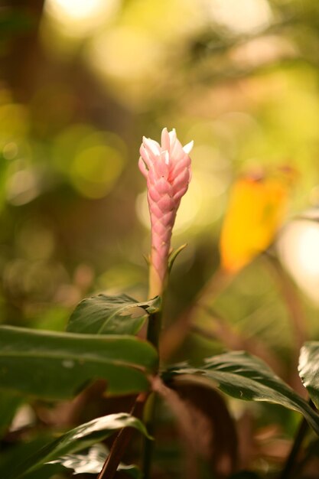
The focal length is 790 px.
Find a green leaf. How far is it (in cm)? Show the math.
Pixel: (111, 314)
Opposite edges: (69, 320), (159, 307)
Span in the image = sqrt((159 - 69)^2 + (320 - 307)^2) = 91 px
Actual span ≈ 7.2 cm
Distance = focal length * actual span / span in the image = 790 * 7.2 / 91 = 62.5 cm
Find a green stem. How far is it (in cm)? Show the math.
Pixel: (294, 450)
Opposite edges: (284, 478), (305, 420)
Span in the image = sqrt((305 - 284)^2 + (478 - 420)^2) = 62 px
Actual span ≈ 5.5 cm
Distance = focal length * actual span / span in the image = 790 * 5.5 / 62 = 70.1 cm
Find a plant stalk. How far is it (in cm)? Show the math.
Pixel: (153, 397)
Opposite edges: (147, 478), (157, 311)
Span in the image = sqrt((157 - 147)^2 + (478 - 311)^2) = 167 px
Actual span ≈ 14.6 cm
Distance = focal length * actual span / span in the image = 790 * 14.6 / 167 = 69.1 cm
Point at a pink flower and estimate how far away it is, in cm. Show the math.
Pixel: (163, 195)
Opposite edges: (155, 294), (166, 129)
Span in the image = sqrt((166 - 155)^2 + (294 - 129)^2) = 165 px
Actual span ≈ 13.5 cm
Distance = focal length * actual span / span in the image = 790 * 13.5 / 165 = 64.6 cm
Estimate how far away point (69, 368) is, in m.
0.590
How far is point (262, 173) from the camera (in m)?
0.975
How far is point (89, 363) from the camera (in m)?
0.593
